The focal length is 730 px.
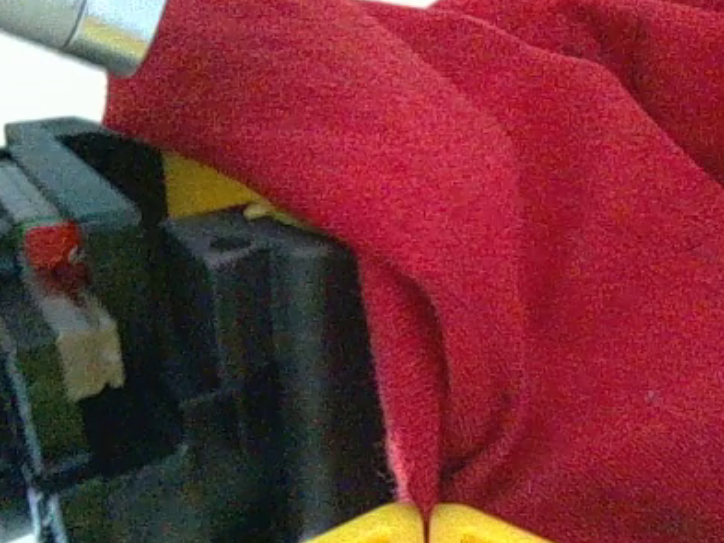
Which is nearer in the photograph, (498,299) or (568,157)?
(498,299)

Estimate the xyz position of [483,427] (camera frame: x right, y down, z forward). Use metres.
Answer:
(0.021, 0.027, 0.125)

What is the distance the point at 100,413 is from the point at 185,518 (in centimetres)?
1.8

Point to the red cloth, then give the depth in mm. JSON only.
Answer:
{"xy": [719, 289], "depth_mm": 170}

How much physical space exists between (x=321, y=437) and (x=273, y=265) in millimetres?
27

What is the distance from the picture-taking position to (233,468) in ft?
0.348

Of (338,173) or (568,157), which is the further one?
(568,157)

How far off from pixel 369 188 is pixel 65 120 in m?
0.078

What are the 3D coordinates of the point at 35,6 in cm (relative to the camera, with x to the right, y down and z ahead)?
(-4.0, -3.3, 9.3)

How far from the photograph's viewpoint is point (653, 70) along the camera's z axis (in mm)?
210

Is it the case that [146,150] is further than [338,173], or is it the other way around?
[146,150]

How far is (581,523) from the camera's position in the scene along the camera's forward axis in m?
0.151

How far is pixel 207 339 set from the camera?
102 mm

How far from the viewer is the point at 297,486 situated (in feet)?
0.368

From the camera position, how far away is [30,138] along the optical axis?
5.32 inches

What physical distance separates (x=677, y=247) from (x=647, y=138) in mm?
31

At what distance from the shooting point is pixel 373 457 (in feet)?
0.381

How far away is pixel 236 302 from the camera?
101mm
